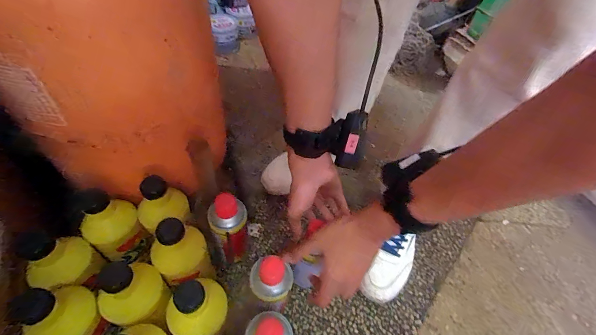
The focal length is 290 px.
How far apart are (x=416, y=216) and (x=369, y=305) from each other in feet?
1.159

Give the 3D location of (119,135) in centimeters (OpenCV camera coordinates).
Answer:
(-24.0, -4.3, 38.8)

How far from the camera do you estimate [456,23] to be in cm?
110.4

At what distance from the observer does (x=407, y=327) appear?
1.759 ft

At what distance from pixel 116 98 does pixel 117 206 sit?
6.89 inches

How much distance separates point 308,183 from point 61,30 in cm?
31.0

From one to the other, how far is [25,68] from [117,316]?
30.6 centimetres

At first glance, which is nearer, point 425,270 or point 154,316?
point 154,316

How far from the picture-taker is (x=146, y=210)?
0.449 meters

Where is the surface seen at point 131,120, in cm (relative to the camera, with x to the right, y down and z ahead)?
(-22.3, -6.3, 38.5)

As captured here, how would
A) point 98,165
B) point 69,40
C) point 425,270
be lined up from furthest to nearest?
point 425,270, point 98,165, point 69,40

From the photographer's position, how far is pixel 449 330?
540mm

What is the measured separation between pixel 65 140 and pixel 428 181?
45.1 cm

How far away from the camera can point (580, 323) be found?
56.5 centimetres

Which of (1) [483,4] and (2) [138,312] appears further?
(1) [483,4]

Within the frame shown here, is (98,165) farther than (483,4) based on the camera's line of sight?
No

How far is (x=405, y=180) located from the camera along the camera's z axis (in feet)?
1.041

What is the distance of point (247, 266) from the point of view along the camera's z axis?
0.583 meters

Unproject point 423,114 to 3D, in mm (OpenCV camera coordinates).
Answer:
(432, -183, 992)

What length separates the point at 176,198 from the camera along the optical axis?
0.467m

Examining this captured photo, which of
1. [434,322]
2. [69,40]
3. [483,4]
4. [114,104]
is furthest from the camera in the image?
[483,4]

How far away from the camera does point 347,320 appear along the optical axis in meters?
0.536

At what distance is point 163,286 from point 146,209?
0.391 feet
